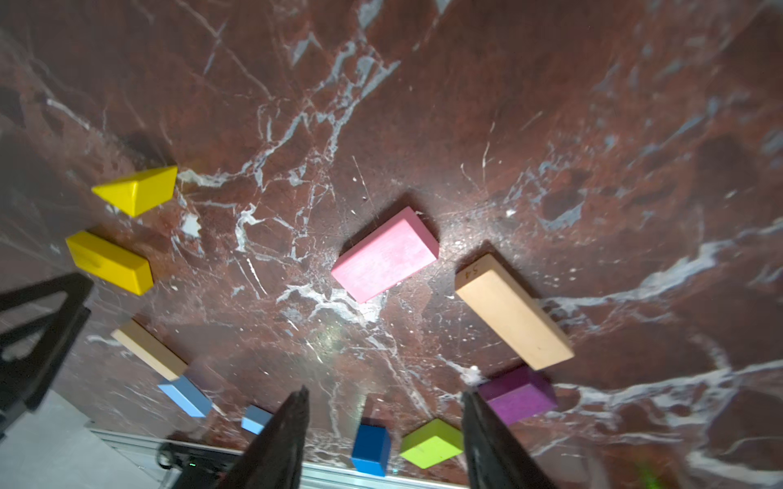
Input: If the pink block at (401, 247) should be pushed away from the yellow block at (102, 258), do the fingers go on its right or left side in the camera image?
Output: left
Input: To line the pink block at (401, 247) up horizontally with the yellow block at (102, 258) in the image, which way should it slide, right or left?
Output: left
